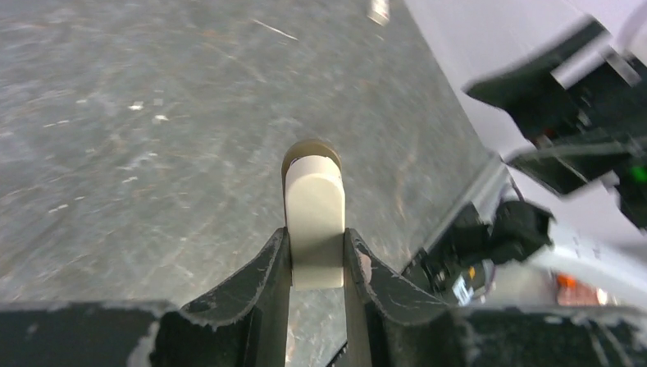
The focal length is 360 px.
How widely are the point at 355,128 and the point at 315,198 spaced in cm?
42.5

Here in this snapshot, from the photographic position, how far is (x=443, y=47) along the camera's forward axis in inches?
29.98

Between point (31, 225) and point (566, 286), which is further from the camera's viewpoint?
point (566, 286)

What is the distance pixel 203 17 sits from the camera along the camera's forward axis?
1.410ft

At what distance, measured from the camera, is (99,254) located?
0.30m

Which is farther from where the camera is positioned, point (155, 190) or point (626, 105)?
point (155, 190)

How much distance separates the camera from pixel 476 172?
724 millimetres

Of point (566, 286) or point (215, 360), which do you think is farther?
point (566, 286)

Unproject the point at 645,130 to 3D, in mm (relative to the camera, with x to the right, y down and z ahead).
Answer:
(234, -39, 257)

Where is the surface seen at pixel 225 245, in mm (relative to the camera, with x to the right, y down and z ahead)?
(-103, 65, 372)

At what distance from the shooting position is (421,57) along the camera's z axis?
71.2cm

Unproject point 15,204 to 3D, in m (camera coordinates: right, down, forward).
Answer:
(-0.245, 0.017, 0.278)

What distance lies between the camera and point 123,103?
1.143ft

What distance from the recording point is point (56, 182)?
0.977 ft

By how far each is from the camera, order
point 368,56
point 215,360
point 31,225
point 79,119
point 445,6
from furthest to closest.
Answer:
point 445,6
point 368,56
point 79,119
point 31,225
point 215,360

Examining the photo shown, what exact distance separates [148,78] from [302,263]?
1.049ft

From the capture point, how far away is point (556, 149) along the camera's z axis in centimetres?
26.8

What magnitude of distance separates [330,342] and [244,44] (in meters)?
0.38

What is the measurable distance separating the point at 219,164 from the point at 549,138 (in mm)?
334

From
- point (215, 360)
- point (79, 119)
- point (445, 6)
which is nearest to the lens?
point (215, 360)

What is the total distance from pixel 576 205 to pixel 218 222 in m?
0.75

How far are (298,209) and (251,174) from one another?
11.57 inches

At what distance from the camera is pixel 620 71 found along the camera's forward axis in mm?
298
